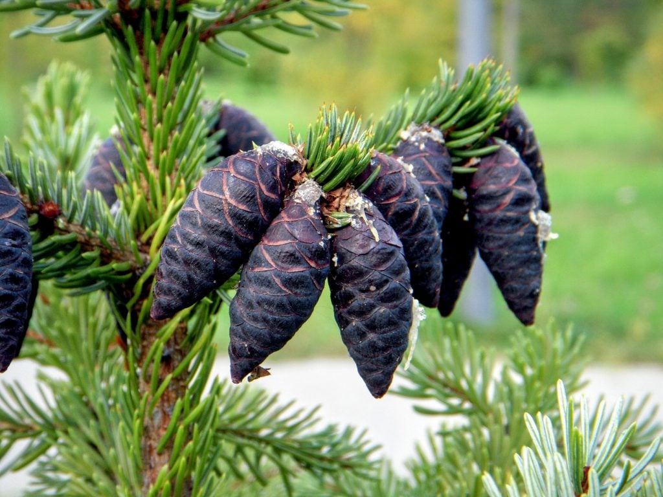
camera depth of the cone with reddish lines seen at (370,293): 0.229 meters
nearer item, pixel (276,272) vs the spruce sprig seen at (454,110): pixel (276,272)
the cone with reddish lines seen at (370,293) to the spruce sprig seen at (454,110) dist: 0.079 meters
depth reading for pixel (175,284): 0.233 meters
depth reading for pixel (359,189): 0.241 meters
